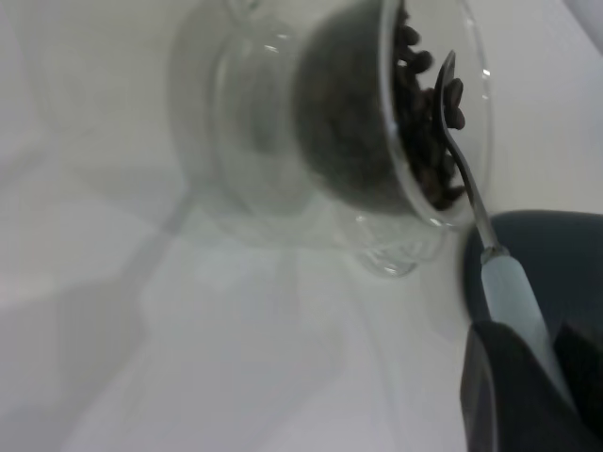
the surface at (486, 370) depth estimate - 10.3 cm
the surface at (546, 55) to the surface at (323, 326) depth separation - 32.6 cm
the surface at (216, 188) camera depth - 23.1 cm
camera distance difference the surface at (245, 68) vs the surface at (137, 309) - 4.7 cm
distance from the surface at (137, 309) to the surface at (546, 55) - 55.6 cm
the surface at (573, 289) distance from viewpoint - 33.7 cm
